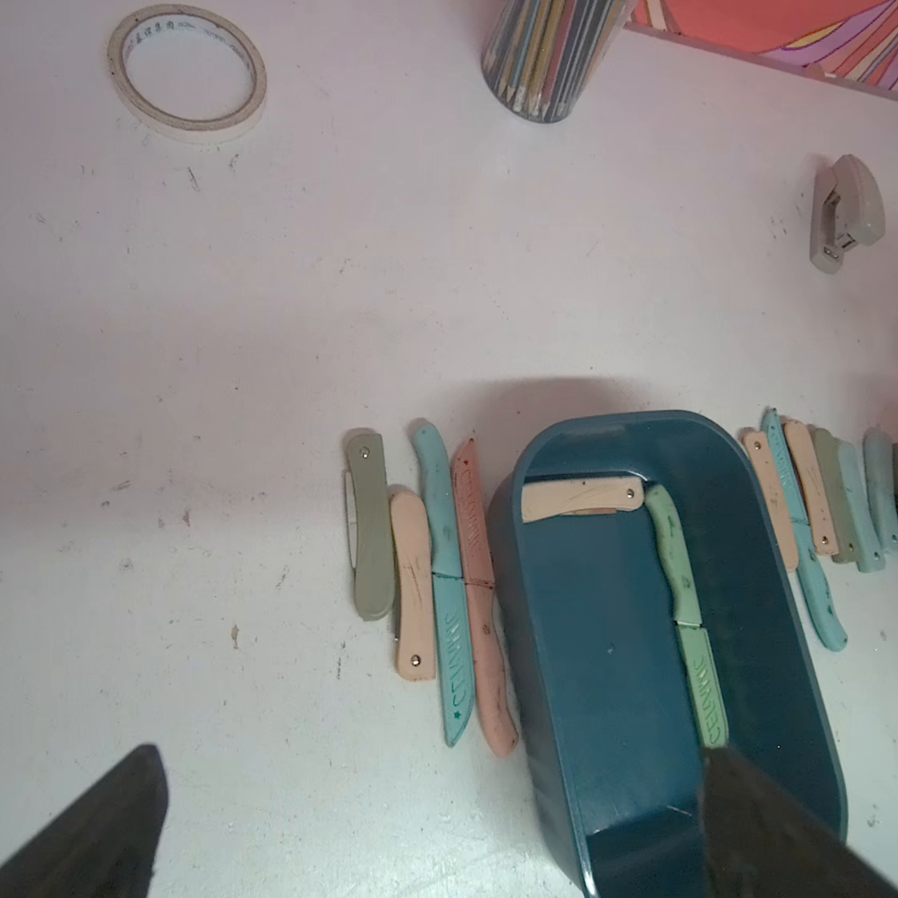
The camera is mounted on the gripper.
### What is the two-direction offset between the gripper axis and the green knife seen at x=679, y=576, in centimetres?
16.4 cm to the right, 12.3 cm down.

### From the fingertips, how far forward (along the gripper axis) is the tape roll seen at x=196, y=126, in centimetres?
32.1 cm.

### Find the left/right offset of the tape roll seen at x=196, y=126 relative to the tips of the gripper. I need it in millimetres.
139 mm to the left.

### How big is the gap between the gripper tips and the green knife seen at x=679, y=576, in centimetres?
29.8 cm.

